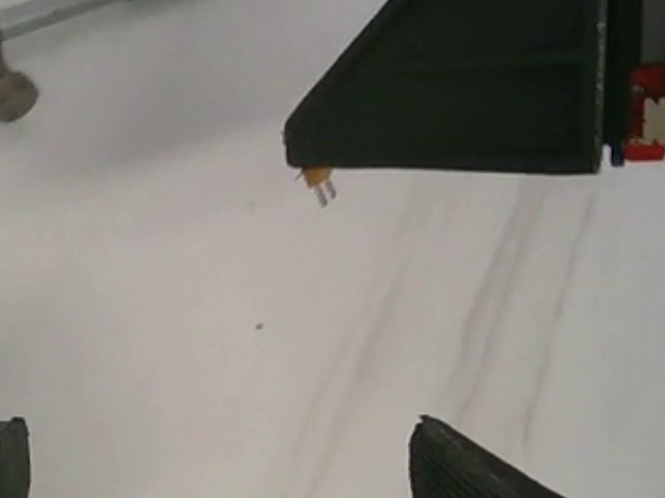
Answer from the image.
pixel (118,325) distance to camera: 11.9 inches
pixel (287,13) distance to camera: 18.6 inches
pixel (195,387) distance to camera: 12.0 inches
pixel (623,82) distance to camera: 7.3 inches
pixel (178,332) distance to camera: 12.4 inches
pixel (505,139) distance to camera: 7.9 inches
